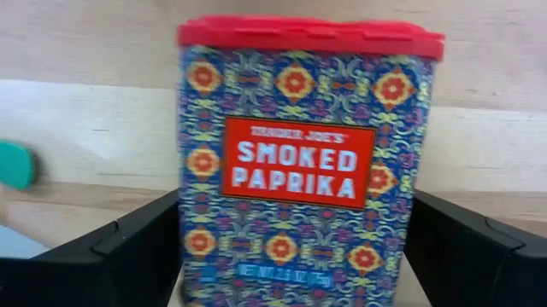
Give the 3D distance separating the surface at <257, 275> and the smoked paprika tin located at <305, 162>. Measure in mm. Just the number. Answer: 34
Let me know the depth of the surface at <196, 252>. Measure in mm. Just the number. Answer: 76
How far away does the smoked paprika tin located at <305, 162> sit from the point where this was shot? Measure in mm. Just the number. Answer: 70
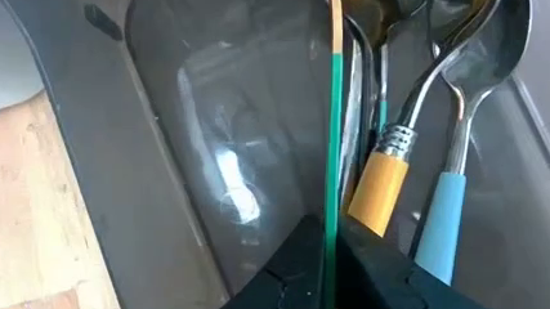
Give the 3D distance separating the dark grey bin located at <79, 90> and the light-blue handle located at <441, 215>. Measure in mm. Just the number. Answer: 131
Let me know the depth of the light-blue handle located at <441, 215>. Measure in mm. Just the number. Answer: 124
How far away does the orange handle located at <375, 188> sit from the point where this was shot? Measure in mm. Just the number. Answer: 118
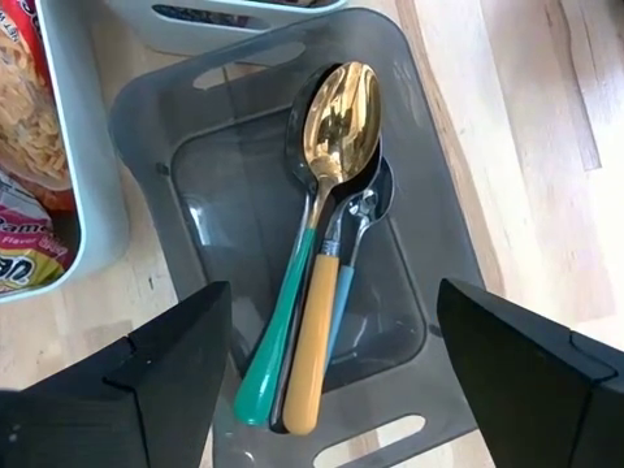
Give the 3D distance separating the surface at <39, 376> and the grey tray located at <397, 306>. Measure in mm. Just the number. Answer: 221
Let me know the depth of the gold spoon located at <342, 128>. Measure in mm. Just the number. Answer: 225
How far away does the surface at <237, 21> sit from the point where this was shot? Measure in mm. Just the number. Answer: 205
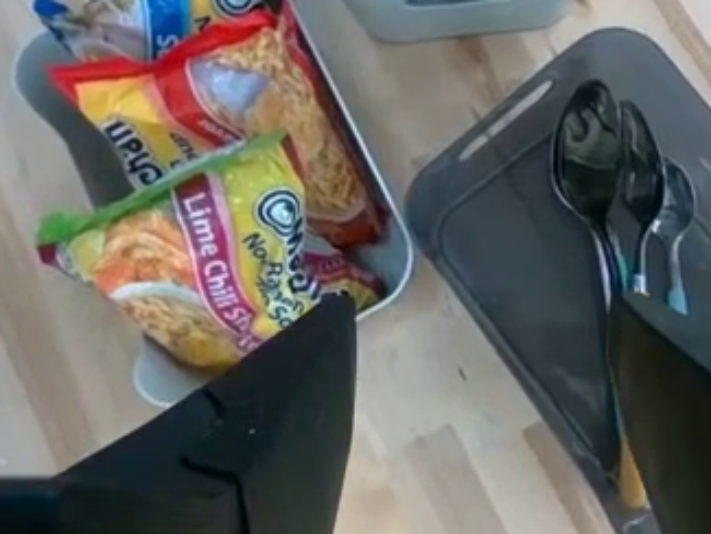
Give the 3D distance separating the surface at <173, 230> and the dark tray located at <696, 294>. Measure in mm. Just the number. Answer: 258
Let me know the depth of the dark tray located at <696, 294>. Measure in mm. Just the number. Answer: 356
How far away does the surface at <147, 106> sit from the point where this was shot? Measure in mm. Just the number. Answer: 319
